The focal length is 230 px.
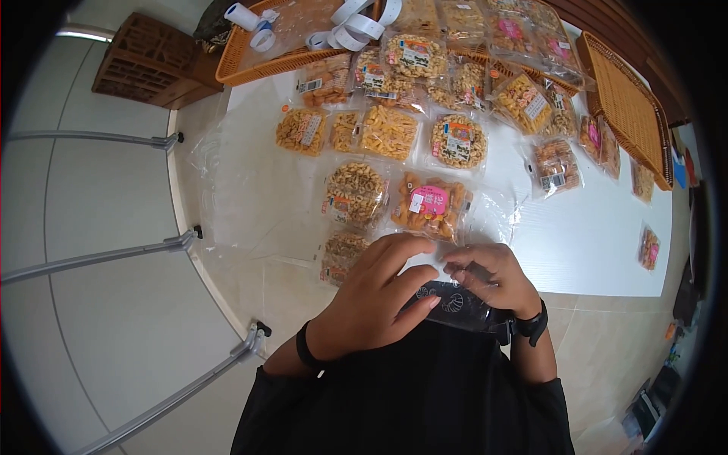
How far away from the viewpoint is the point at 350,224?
12.05 inches

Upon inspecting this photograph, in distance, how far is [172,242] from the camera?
1.371 metres

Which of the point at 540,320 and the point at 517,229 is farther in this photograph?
the point at 517,229

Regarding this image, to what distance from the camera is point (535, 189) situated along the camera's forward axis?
0.856 ft

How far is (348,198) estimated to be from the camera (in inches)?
11.85

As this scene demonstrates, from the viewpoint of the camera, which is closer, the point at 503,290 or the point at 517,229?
the point at 503,290

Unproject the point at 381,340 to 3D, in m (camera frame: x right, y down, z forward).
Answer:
(0.030, 0.100, 0.215)

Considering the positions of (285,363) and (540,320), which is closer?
(540,320)

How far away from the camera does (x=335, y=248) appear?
1.014 ft

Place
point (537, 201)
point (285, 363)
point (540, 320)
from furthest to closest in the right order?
point (285, 363)
point (537, 201)
point (540, 320)

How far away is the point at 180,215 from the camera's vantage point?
1.452m

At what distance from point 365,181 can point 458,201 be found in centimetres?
12.1

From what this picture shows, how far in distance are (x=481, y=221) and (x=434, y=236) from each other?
0.275 ft

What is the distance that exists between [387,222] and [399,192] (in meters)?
0.042

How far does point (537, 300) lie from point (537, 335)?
0.051 metres

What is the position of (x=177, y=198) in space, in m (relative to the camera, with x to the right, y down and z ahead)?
(-1.396, -0.332, 1.474)

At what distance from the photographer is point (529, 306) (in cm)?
23.2

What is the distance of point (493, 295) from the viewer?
0.801 feet

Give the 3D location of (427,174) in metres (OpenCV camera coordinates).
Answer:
(0.102, -0.087, 0.293)

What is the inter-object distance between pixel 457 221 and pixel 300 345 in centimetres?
24.6

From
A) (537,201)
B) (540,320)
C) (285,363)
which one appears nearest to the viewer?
(540,320)

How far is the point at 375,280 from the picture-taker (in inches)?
8.00

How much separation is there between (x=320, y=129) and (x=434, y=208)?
0.184 meters
